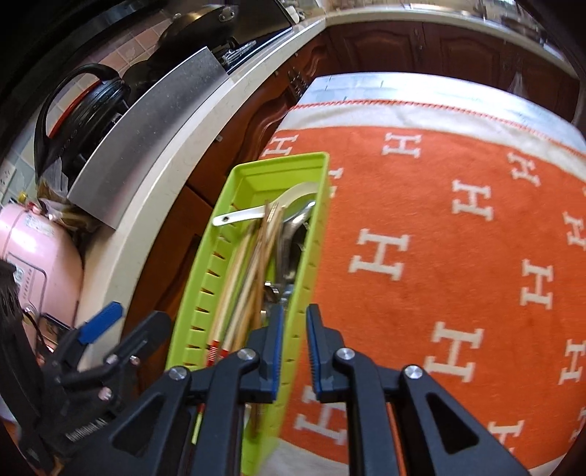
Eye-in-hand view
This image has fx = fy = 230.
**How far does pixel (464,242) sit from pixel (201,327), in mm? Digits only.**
271

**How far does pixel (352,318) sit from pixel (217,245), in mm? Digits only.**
155

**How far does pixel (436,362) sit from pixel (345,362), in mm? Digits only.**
123

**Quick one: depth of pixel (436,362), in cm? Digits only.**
13.5

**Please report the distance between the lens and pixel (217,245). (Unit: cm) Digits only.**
23.1

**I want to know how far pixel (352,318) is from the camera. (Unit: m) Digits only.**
0.178

